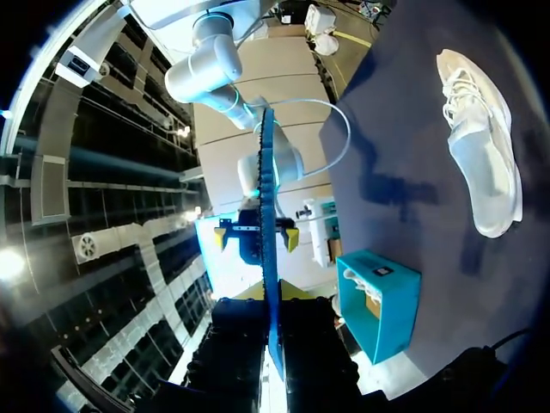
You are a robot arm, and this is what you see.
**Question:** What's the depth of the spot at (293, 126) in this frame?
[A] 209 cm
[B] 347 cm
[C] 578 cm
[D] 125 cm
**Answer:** A

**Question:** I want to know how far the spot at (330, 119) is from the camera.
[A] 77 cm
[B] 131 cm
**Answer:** A

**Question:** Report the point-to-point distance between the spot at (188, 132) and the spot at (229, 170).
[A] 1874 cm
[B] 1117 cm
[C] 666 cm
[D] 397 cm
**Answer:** C

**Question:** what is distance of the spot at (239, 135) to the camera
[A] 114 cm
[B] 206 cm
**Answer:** B

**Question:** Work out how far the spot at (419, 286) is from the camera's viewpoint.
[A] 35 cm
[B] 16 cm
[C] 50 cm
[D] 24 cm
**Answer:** A

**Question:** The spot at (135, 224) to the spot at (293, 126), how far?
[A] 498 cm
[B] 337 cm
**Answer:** A

